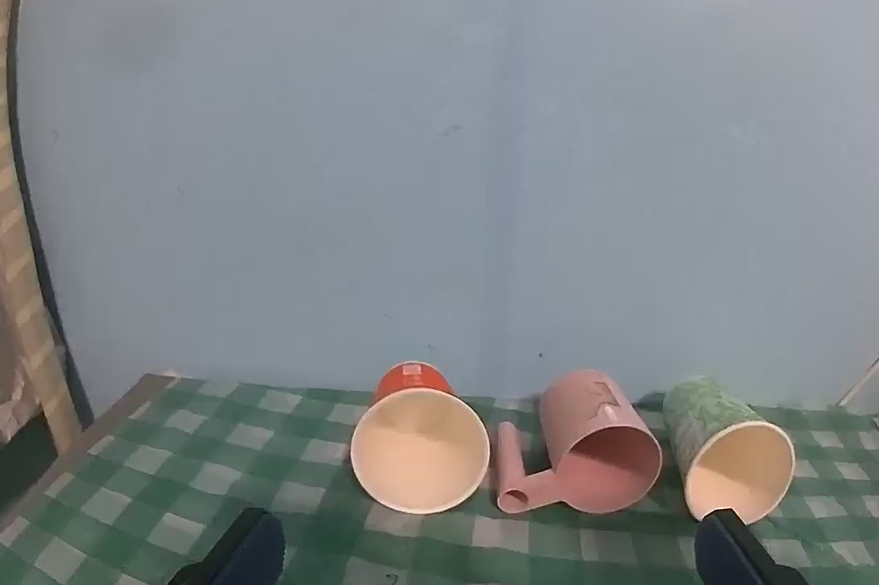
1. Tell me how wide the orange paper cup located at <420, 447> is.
About 0.086 m.
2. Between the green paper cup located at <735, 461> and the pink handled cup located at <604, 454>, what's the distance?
About 0.113 m.
